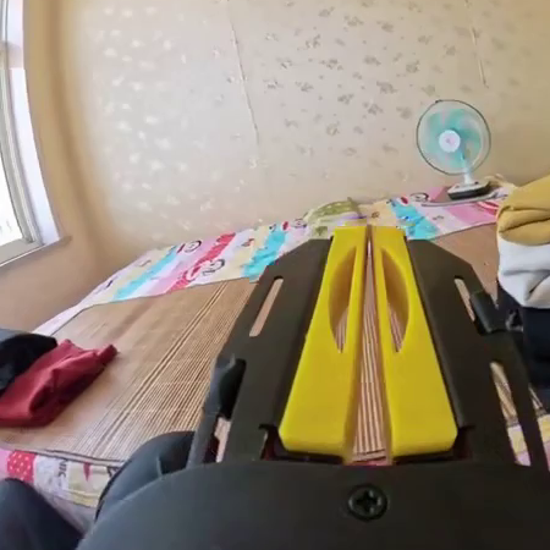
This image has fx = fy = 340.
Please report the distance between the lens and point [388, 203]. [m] Around 1.656 m.
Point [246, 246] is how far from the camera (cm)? Around 173.2 cm.
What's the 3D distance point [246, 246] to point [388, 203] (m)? Around 0.751 m.
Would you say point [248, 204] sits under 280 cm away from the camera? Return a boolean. True
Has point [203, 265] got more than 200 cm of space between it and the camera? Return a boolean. False
